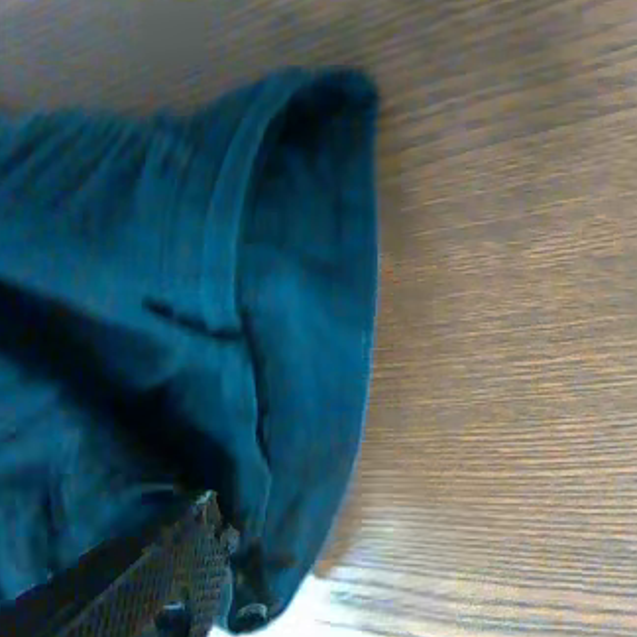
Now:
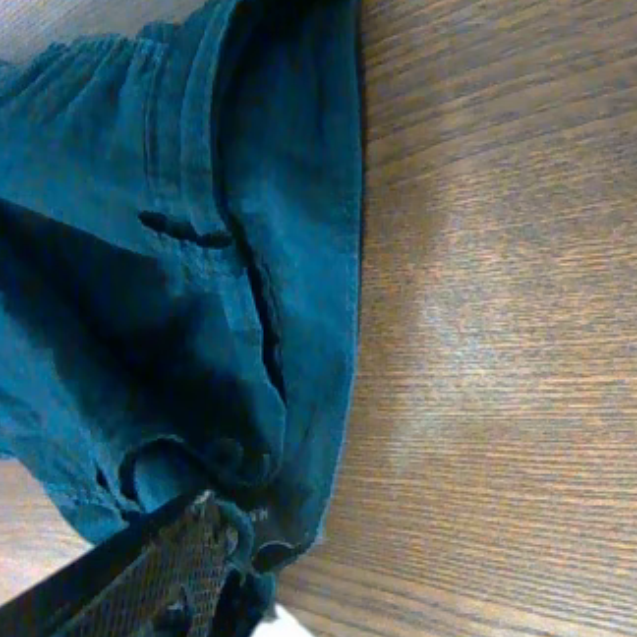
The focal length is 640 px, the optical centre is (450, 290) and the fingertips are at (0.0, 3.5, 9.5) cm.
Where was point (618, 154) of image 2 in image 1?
[582, 155]
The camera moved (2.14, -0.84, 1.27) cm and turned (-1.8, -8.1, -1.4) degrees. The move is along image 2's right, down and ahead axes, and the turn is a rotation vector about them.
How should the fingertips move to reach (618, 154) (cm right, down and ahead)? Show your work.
Same point in image 1: (582, 155)
Lens distortion: small
With the camera's turn undone = (582, 155) rotated by (1.8, 8.1, 1.4) degrees = (685, 132)
Shift in x = 685 - 618 = 67 px
Pixels from centre = 685 - 450 = 235 px
Depth = (focal length × move right - pixels from centre × move ahead) / shift = (640 × 2.14 - 235 × 1.27) / 67 = (1369.6 - 298.45) / 67 = 1071.15 / 67 = 16.0 cm
Right of the camera = (x - centre x) × depth / focal length = (618 - 450) × 16.0 / 640 = 4.2 cm
Down from the camera = (y - centre y) × depth / focal length = (154 - 290) × 16.0 / 640 = -3.4 cm
From the fingertips = (right, down, depth) - fingertips = (4.2, -3.4, 16.0) - (0.0, 3.5, 9.5) = (4.2, -6.9, 6.5) cm
Between the fingers? no
